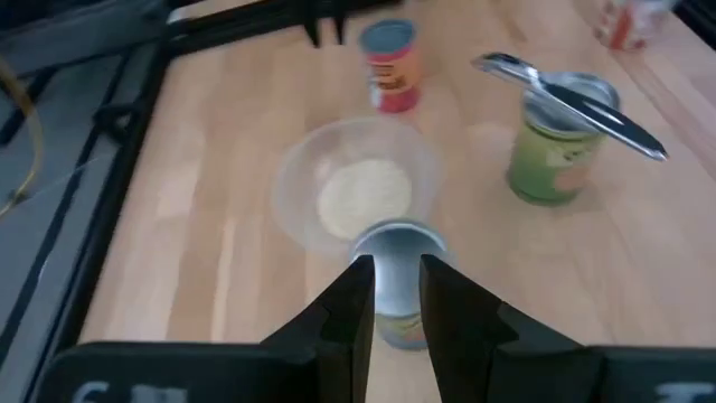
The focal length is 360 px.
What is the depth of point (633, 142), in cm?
23.4
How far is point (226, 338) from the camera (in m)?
0.333
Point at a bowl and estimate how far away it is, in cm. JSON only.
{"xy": [359, 150], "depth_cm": 39.2}
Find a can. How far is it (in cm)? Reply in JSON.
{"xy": [388, 35], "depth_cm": 39.3}
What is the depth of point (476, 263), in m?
0.321
